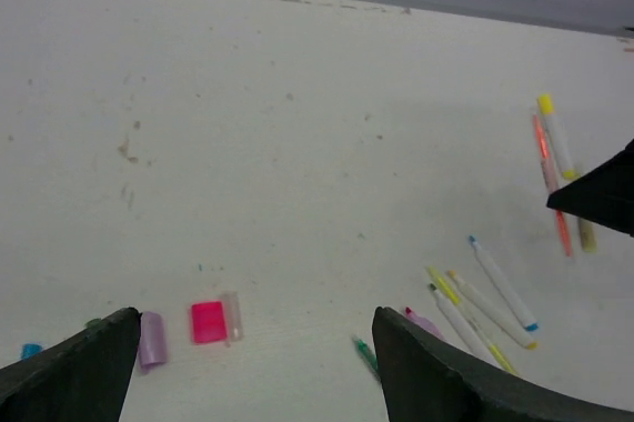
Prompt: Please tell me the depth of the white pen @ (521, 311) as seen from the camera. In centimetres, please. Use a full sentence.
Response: Measured from the camera, the white pen @ (521, 311) is 44 cm away.

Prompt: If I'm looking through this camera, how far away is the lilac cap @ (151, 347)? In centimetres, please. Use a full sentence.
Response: The depth at the lilac cap @ (151, 347) is 32 cm.

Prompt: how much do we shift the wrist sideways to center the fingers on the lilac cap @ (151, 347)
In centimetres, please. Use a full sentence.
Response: The lateral move that lines the hand up with the lilac cap @ (151, 347) is 9 cm to the left.

